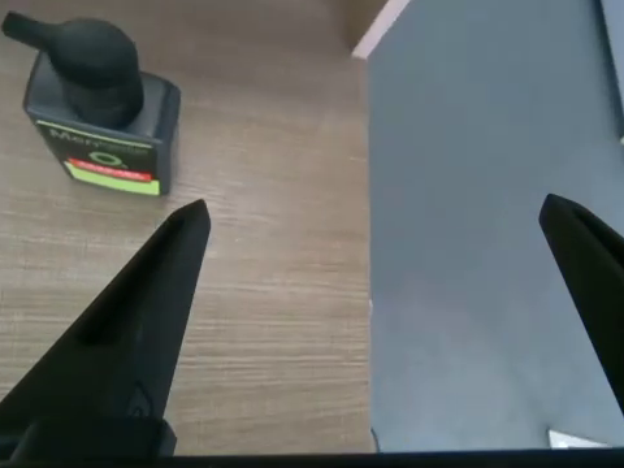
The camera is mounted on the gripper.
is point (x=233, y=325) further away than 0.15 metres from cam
Yes.
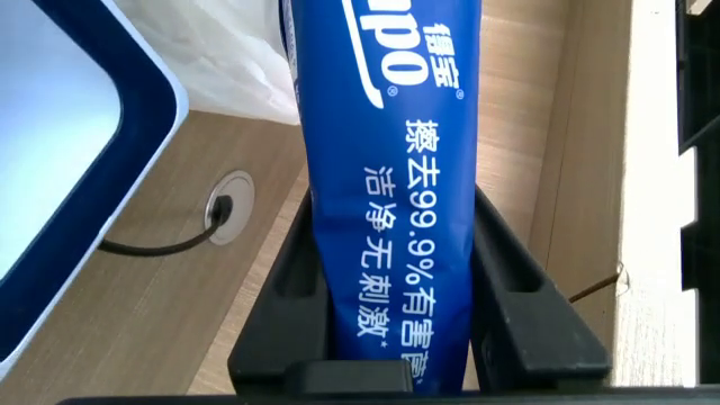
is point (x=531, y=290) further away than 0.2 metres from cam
No.
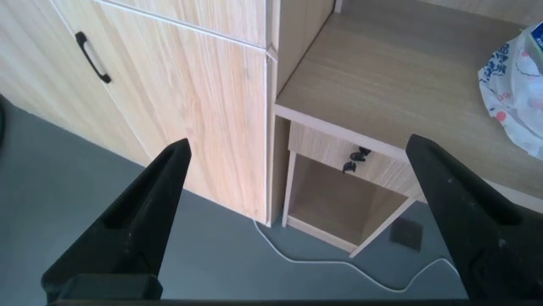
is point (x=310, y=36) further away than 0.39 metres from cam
Yes.
